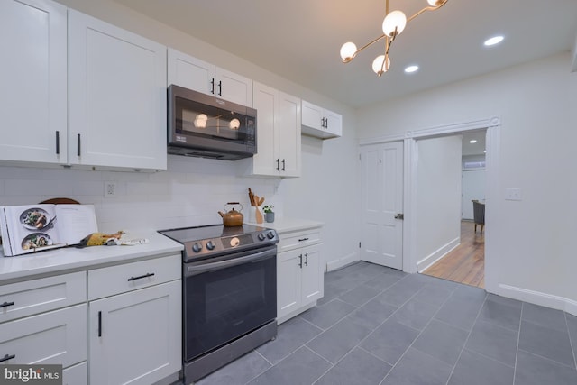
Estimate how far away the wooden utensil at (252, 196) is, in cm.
260.2
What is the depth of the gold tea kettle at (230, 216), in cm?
224.6
